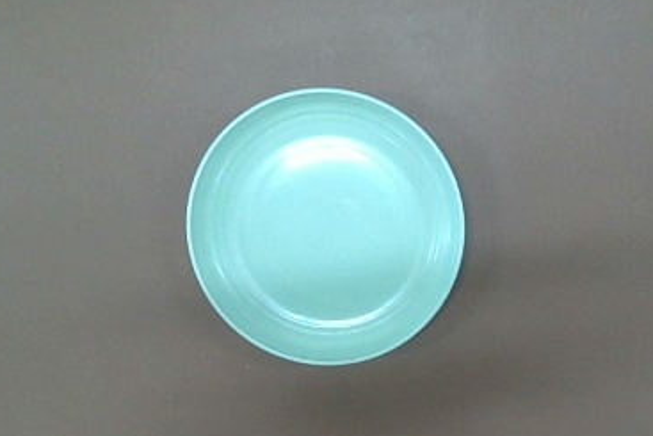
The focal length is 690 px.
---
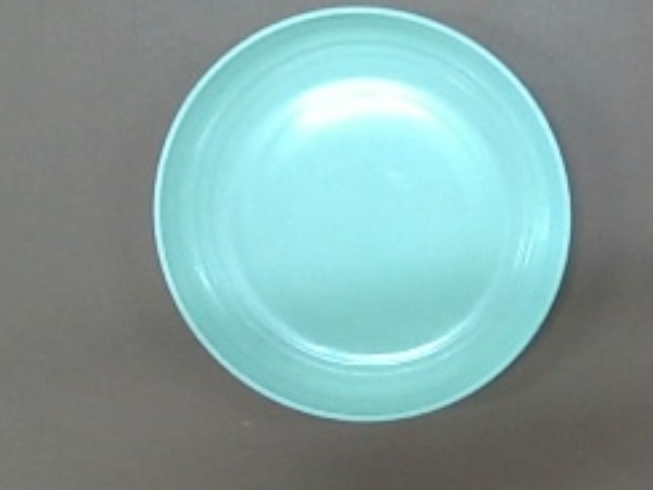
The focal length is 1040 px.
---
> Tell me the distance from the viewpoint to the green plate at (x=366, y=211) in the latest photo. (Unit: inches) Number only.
20.0
